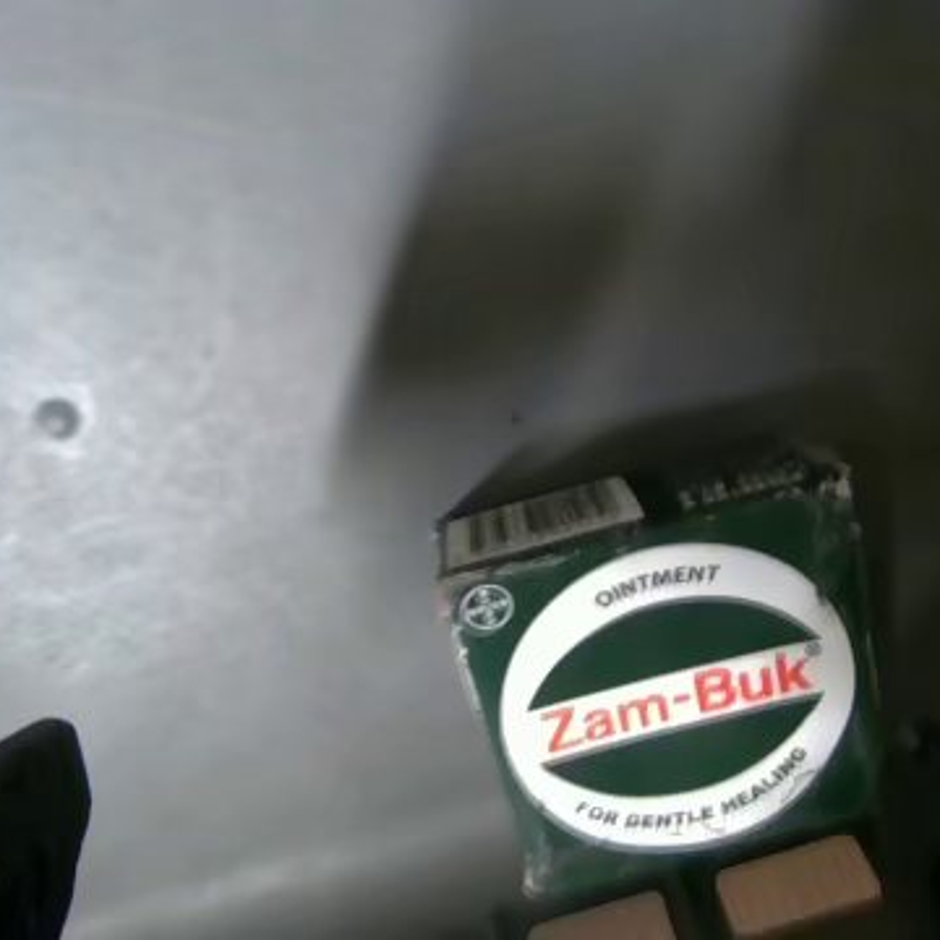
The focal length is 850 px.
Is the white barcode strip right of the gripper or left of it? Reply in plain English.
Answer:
right
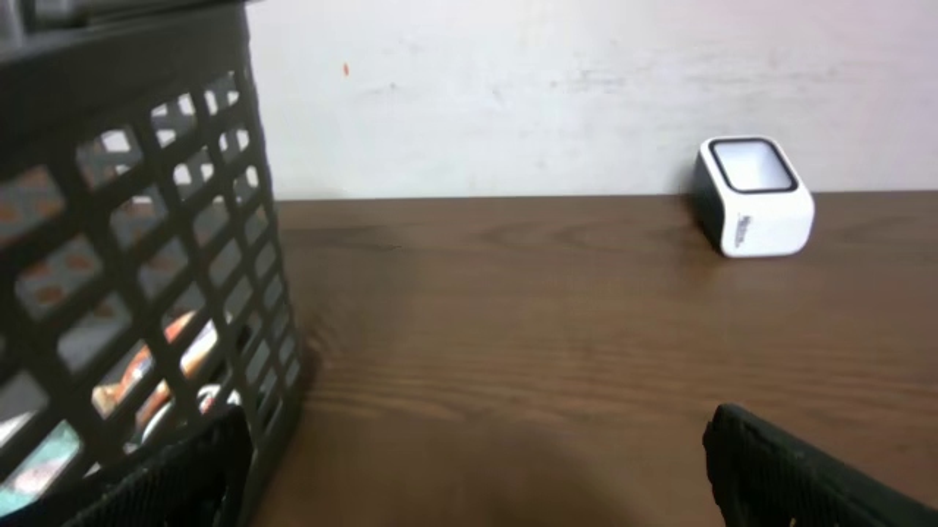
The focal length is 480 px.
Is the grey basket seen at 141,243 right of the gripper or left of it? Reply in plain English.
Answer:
left
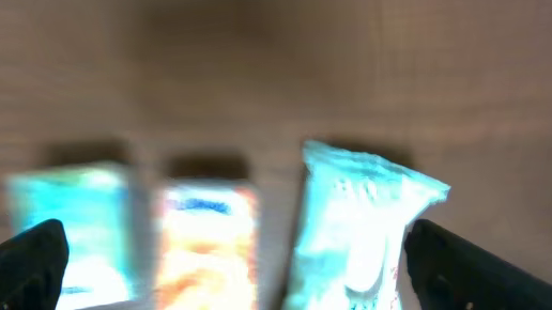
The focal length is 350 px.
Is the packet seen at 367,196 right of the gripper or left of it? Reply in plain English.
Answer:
right
